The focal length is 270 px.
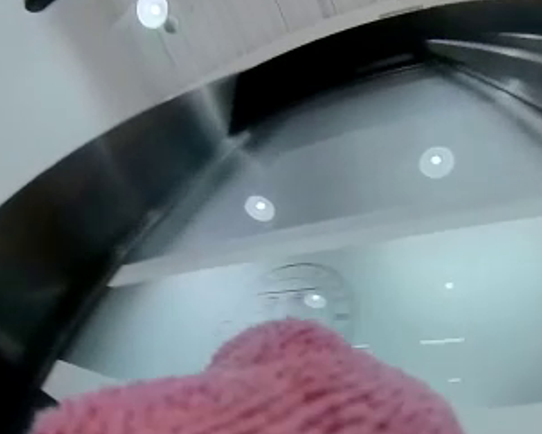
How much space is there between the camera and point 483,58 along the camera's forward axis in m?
0.393

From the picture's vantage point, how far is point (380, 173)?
1.101 ft

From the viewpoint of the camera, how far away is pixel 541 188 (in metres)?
0.182

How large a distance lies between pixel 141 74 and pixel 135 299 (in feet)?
16.511

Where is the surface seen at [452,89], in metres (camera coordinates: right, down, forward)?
(0.400, -0.311, 0.524)

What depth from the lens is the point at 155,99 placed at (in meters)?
4.559

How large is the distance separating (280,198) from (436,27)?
1029 mm

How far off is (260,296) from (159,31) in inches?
198.66

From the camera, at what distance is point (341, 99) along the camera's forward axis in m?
0.809

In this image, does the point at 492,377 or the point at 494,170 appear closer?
the point at 492,377

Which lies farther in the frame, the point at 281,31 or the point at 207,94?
the point at 281,31

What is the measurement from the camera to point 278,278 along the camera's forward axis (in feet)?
0.847

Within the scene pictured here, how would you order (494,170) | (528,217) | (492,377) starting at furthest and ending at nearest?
(494,170)
(528,217)
(492,377)

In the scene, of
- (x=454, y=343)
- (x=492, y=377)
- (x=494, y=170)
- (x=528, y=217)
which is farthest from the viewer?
(x=494, y=170)

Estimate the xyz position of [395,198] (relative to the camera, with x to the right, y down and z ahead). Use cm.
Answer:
(13.3, -2.3, 27.6)

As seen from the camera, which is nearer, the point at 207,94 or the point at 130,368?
the point at 130,368

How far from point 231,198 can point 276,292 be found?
0.936 feet

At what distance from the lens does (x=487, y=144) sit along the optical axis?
28.0 cm

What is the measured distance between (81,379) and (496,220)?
483 millimetres

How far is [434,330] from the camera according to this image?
0.141 metres

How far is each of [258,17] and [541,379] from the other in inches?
177.20

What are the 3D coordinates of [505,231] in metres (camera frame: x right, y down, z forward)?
(0.186, 0.005, 0.171)

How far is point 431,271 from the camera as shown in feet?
0.588
